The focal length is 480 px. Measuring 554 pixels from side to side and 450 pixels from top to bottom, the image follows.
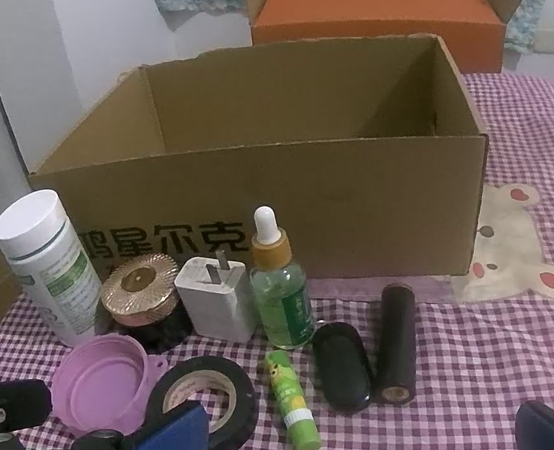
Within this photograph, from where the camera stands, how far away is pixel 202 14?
1441 mm

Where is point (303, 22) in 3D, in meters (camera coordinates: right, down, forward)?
(0.031, -0.327, 0.727)

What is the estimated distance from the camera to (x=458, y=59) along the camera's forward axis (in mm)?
709

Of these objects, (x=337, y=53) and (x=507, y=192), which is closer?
(x=507, y=192)

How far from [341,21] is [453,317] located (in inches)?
22.82

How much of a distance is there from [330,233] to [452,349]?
104 millimetres

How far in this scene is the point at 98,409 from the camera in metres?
0.269

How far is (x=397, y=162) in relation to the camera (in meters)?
0.262

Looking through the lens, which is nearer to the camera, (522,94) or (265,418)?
(265,418)

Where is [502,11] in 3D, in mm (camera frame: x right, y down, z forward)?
(352, -371, 682)

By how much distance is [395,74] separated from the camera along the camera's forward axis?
429 mm

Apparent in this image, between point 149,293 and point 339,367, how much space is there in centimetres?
12.3

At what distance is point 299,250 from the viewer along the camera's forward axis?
0.313m

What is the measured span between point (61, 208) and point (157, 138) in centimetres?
22.8

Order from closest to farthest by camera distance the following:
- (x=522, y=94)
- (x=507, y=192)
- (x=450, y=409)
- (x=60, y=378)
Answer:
1. (x=450, y=409)
2. (x=60, y=378)
3. (x=507, y=192)
4. (x=522, y=94)

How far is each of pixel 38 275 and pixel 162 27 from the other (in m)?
1.353

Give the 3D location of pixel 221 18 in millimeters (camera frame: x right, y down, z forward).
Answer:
(-197, -662, 1440)

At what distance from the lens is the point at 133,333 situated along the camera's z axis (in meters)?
0.292

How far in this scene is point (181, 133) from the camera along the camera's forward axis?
50.1 centimetres

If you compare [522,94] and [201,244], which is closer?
[201,244]

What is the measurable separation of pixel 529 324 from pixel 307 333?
13.9cm

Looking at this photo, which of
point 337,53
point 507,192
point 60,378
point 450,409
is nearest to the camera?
point 450,409

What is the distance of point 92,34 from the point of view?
107.6 centimetres
